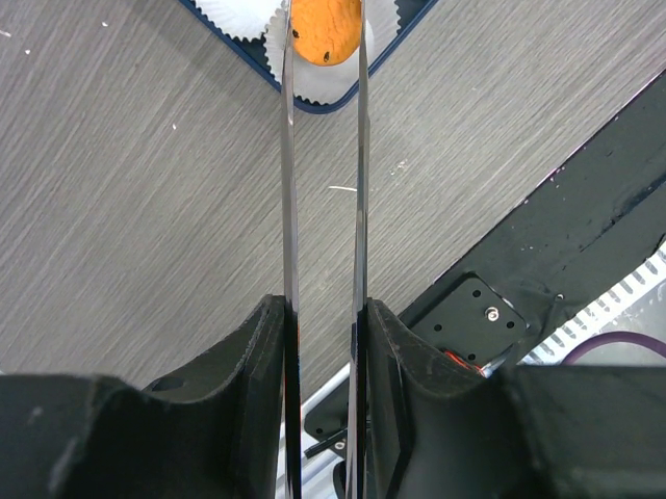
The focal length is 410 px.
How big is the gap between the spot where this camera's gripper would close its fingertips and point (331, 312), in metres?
0.180

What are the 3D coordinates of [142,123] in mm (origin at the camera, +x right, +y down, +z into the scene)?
(-132, -88, 278)

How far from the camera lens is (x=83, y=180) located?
0.292 meters

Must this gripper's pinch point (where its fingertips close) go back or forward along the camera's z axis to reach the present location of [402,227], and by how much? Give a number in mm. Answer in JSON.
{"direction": "forward", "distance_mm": 152}

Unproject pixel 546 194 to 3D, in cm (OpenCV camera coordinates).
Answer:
(15.2, -4.1, 29.0)

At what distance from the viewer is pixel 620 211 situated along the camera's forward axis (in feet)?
0.961

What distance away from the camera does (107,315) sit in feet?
1.081

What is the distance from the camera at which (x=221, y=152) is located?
0.932ft

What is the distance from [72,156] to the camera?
0.286 meters

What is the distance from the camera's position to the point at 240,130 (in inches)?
10.98

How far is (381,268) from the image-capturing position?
31.3cm

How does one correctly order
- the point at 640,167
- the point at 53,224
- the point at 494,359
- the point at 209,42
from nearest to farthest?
the point at 209,42, the point at 640,167, the point at 53,224, the point at 494,359

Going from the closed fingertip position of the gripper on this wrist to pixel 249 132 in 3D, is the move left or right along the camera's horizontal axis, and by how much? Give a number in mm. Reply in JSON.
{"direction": "left", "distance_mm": 55}

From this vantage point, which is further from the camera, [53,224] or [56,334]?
[56,334]

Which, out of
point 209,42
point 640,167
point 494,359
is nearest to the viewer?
point 209,42

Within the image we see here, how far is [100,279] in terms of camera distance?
0.318 meters

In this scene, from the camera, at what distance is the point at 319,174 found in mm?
289

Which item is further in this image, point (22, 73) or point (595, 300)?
point (595, 300)

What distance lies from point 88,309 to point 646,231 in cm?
43.4

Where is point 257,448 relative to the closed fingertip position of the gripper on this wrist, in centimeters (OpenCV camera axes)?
(-1.0, 1.7, -7.6)

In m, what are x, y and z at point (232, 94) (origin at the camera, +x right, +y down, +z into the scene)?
(-0.068, -0.105, 0.271)

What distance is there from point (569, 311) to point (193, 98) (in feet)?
1.054

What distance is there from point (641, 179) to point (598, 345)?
0.136 metres

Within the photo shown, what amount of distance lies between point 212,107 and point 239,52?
51mm

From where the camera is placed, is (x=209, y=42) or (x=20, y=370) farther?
(x=20, y=370)

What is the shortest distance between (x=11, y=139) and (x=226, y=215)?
0.156m

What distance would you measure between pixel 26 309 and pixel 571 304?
1.431 ft
